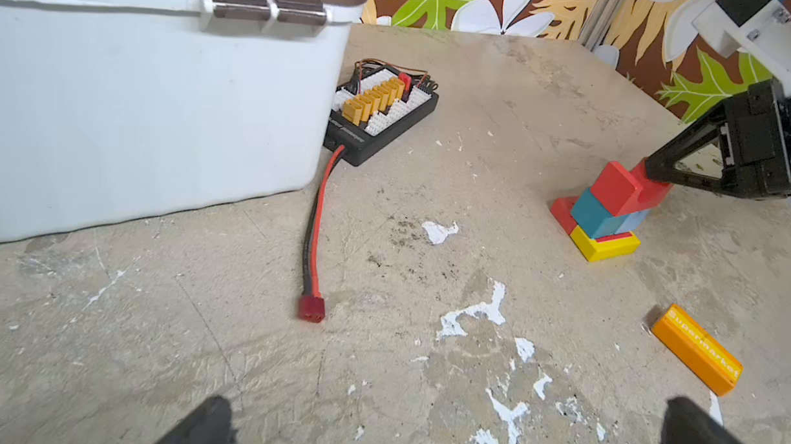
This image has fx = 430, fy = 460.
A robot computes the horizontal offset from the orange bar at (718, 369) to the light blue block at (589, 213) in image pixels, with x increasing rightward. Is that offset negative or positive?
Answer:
negative
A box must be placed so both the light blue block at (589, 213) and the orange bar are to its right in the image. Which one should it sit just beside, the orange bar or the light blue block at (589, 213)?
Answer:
the light blue block
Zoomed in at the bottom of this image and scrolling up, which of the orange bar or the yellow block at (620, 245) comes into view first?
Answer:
the orange bar
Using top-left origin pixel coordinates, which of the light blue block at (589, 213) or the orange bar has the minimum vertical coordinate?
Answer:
the light blue block
